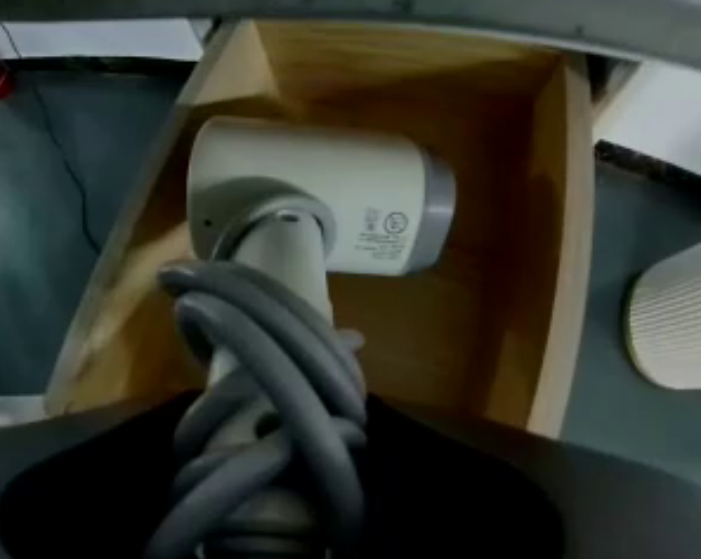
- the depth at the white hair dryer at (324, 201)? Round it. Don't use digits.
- Thirteen centimetres.
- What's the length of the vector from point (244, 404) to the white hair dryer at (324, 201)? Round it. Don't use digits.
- Eight centimetres.
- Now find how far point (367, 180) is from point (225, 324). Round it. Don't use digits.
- Eight centimetres.
